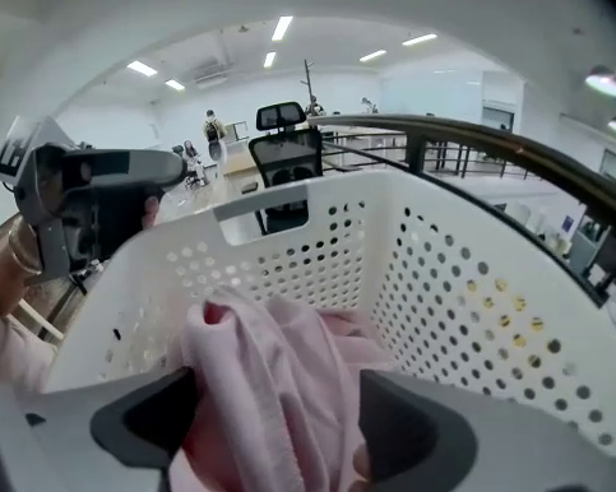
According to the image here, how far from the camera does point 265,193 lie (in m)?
0.161

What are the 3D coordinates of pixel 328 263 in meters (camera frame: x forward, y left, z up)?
(0.219, -0.023, -0.019)

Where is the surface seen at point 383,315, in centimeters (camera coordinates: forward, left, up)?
(24.3, -10.2, -8.9)

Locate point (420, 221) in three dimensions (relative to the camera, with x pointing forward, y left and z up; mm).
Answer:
(165, -99, 24)

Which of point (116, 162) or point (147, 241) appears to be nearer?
point (116, 162)

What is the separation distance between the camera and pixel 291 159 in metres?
1.363

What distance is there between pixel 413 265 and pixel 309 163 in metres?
1.346

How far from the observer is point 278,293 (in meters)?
0.212

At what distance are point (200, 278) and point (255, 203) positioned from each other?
93 millimetres

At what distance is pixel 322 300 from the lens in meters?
0.247

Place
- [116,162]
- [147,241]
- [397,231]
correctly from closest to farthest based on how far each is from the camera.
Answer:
[116,162] → [147,241] → [397,231]

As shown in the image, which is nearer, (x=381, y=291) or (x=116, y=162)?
(x=116, y=162)

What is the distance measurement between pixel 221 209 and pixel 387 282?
0.646 feet

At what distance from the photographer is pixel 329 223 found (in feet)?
0.639

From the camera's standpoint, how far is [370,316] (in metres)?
0.270

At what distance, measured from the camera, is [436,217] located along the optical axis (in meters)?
0.147

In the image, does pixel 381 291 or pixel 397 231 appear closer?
pixel 397 231

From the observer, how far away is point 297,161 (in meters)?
1.370

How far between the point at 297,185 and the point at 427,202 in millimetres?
109

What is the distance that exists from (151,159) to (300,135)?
1415 millimetres

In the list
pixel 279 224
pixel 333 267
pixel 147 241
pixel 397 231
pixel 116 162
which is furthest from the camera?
pixel 279 224

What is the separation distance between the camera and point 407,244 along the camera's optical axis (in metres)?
0.185

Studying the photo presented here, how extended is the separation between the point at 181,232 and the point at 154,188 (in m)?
0.047
